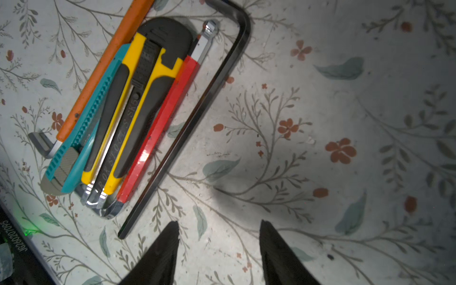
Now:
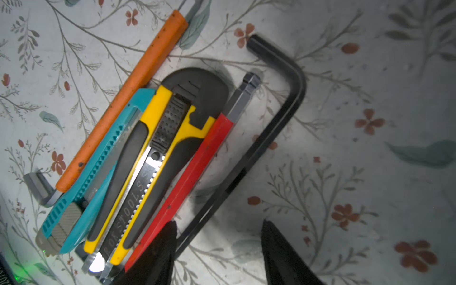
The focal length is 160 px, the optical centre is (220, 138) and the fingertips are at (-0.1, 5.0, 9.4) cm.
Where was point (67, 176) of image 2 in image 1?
[65, 126]
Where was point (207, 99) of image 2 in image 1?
[174, 42]
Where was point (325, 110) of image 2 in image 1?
[268, 46]
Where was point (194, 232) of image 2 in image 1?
[171, 159]
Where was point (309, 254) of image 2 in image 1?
[263, 164]
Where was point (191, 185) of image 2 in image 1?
[167, 120]
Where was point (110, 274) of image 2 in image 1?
[105, 205]
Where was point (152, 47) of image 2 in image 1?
[131, 8]
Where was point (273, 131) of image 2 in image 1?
[227, 64]
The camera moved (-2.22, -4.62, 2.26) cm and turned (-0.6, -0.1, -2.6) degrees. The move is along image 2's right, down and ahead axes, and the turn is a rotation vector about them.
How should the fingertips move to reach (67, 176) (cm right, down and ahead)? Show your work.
Match in image 1: (65, 126)
Lens distortion: small
With the camera's turn undone = (65, 126) rotated by (0.6, 0.1, 2.6) degrees = (66, 117)
Shift in y = 117 − 176 = -59 px
Pixels from centre = 117 − 138 = -21 px
Depth = (focal length × move down − pixels from centre × move ahead) / shift = (160 × (-4.62) − (-21) × 2.26) / (-59) = (-739.2 − (-47.46)) / (-59) = -691.74 / (-59) = 11.7 cm
Right of the camera ≈ -11.2 cm
Down from the camera ≈ 2.6 cm
From the fingertips = (right, down, depth) − fingertips = (-11.2, 2.6, 11.7) − (-0.1, 5.0, 9.4) = (-11.1, -2.4, 2.3) cm
Is that point where the fingertips would close? no
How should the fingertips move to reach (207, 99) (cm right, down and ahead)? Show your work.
Match in image 1: (174, 42)
Lens distortion: small, but non-square pixels can throw off triangulation
Depth by eye ≈ 9.3 cm
Right of the camera = (x − centre x) × depth / focal length = (207 − 220) × 9.3 / 160 = -0.8 cm
Down from the camera = (y − centre y) × depth / focal length = (99 − 138) × 9.3 / 160 = -2.3 cm
From the fingertips = (right, down, depth) − fingertips = (-0.8, -2.3, 9.3) − (-0.1, 5.0, 9.4) = (-0.7, -7.3, -0.1) cm
Is that point where the fingertips would close? no
